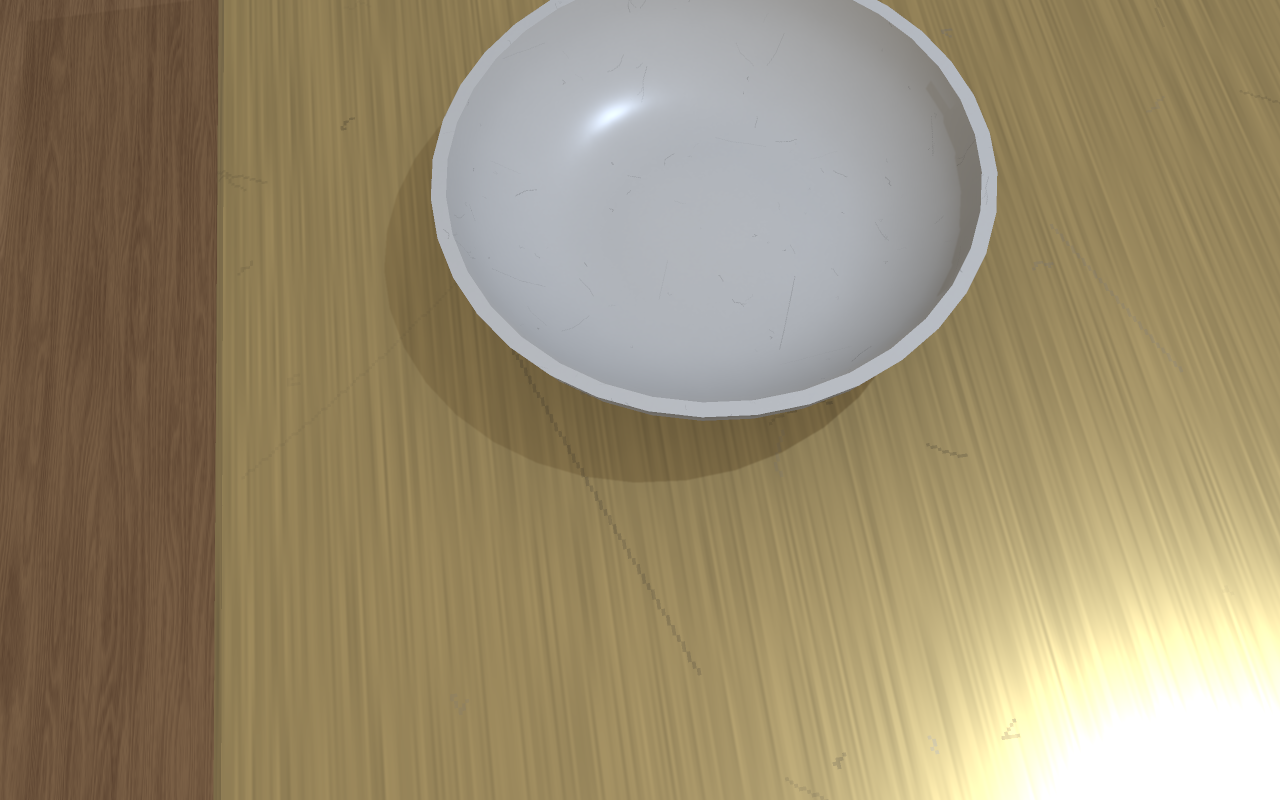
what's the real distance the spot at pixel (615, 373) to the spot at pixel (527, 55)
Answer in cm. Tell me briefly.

Around 7.5 centimetres.

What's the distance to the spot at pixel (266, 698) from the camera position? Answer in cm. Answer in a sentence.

Its depth is about 24.2 centimetres.

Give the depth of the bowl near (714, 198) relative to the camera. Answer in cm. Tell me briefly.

Somewhere near 28.5 centimetres.

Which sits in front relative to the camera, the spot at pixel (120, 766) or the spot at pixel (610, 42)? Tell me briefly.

The spot at pixel (610, 42), by the look of it.

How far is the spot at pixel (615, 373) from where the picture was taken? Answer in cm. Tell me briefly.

Estimated at 25.7 centimetres.

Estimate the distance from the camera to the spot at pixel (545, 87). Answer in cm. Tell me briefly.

Around 28.6 centimetres.

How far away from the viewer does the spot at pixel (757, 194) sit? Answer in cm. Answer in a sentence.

The depth is 28.5 centimetres.

